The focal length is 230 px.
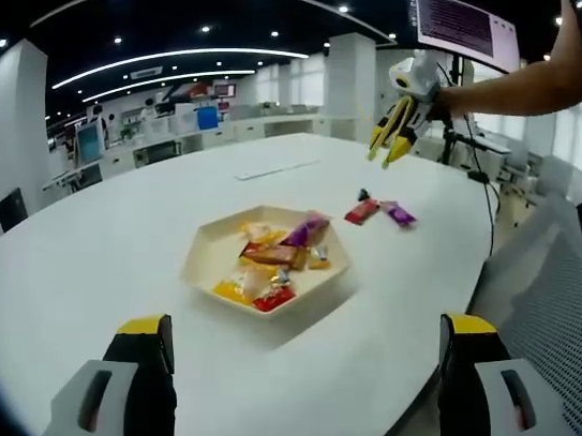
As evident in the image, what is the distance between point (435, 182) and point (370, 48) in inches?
181.70

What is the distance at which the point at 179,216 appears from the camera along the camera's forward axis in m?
0.435

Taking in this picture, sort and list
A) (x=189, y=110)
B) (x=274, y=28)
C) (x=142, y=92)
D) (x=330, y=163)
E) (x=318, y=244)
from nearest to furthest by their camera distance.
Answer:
1. (x=318, y=244)
2. (x=330, y=163)
3. (x=189, y=110)
4. (x=274, y=28)
5. (x=142, y=92)

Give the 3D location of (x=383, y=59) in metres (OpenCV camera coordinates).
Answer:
(2.095, -3.724, 4.009)

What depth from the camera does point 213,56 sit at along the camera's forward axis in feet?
15.800

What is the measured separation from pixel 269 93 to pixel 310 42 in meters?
2.157

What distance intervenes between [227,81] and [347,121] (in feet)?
14.455

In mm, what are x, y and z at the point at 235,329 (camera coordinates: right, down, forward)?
(-58, 114, 209)

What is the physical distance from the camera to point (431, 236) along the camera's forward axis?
1.124 feet

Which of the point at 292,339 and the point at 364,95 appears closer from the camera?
the point at 292,339

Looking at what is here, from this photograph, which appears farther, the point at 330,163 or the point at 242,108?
the point at 242,108

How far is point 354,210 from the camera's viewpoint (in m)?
0.408

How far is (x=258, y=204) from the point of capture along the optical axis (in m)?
0.474

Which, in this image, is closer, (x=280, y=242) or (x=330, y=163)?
(x=280, y=242)

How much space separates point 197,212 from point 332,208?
0.278 metres

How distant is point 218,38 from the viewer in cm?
377.9

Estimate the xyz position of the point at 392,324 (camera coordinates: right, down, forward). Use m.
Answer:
(0.107, 0.113, 0.204)

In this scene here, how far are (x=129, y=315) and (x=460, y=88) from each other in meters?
0.636

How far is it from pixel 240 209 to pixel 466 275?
0.423 metres

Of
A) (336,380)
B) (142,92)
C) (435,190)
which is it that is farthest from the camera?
(142,92)

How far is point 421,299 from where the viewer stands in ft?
0.748

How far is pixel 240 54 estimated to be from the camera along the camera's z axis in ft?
16.387

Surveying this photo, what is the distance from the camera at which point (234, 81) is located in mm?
6035
